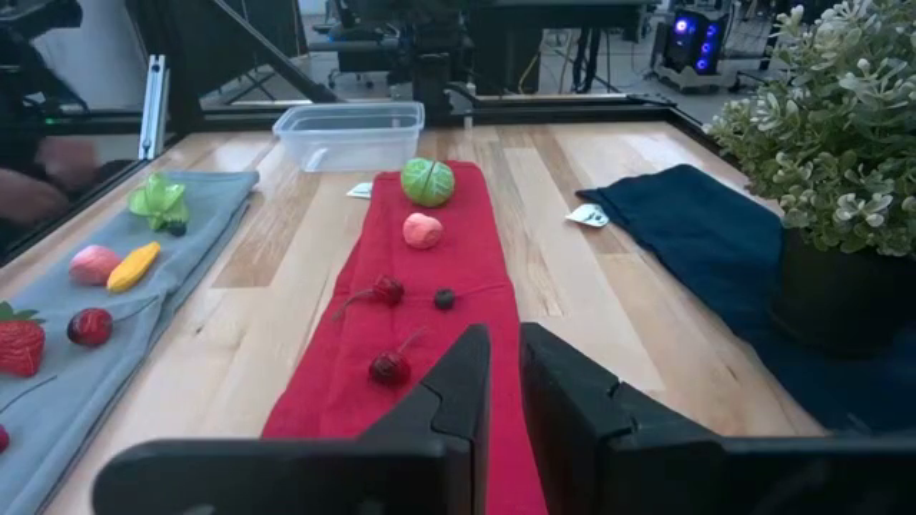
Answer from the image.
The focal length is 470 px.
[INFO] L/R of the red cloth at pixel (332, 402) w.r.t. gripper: Left
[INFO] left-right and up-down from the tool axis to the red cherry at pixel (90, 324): Left by 9.5 inches, down by 3.3 inches
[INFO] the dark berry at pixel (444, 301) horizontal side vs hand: Left
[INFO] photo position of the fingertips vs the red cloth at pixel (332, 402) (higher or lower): Higher
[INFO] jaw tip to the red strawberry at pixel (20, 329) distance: 12.7 inches
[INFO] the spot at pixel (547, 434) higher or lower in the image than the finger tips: Lower
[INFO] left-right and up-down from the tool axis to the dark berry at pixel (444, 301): Left by 0.8 inches, down by 3.3 inches
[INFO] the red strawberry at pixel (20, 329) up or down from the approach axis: Down
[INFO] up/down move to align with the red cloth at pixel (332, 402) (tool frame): Down by 4.1 inches
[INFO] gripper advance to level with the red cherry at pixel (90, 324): 6.3 inches
